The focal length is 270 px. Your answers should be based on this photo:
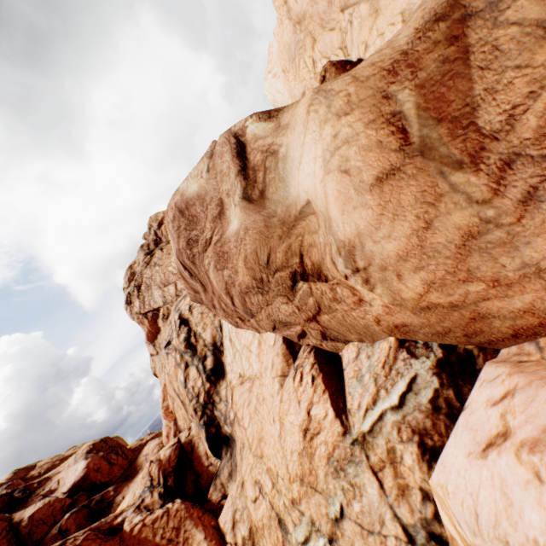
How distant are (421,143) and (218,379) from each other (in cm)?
1298

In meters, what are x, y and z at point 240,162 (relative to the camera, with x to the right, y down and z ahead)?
(-1.12, -3.76, 9.28)

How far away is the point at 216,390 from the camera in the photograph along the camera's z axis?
44.1 ft

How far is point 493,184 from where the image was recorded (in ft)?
14.9

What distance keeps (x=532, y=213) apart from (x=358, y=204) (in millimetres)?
2845

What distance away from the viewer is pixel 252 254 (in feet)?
31.3

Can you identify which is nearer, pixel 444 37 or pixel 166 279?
pixel 444 37

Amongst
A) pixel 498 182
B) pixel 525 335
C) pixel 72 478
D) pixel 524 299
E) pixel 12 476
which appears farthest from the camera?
pixel 12 476

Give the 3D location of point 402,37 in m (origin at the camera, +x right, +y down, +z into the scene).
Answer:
(2.77, -5.04, 5.86)

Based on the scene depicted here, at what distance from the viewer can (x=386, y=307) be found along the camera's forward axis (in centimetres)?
662

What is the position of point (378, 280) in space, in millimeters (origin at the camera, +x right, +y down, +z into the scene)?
(2466, 170, 6391)

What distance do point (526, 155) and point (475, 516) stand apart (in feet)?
18.8

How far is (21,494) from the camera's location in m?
41.8

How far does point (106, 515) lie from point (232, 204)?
47359mm

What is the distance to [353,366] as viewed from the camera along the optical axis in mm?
8023

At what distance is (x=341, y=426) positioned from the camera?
716 centimetres

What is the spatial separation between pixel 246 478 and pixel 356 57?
1655 cm

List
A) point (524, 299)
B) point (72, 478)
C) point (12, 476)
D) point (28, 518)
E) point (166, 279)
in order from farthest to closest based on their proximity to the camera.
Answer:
point (12, 476) > point (72, 478) > point (28, 518) > point (166, 279) > point (524, 299)

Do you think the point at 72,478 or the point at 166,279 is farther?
the point at 72,478

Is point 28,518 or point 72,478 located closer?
point 28,518

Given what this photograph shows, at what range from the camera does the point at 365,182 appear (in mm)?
5715

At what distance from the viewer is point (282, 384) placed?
9.54 m

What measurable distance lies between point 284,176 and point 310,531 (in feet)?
32.4
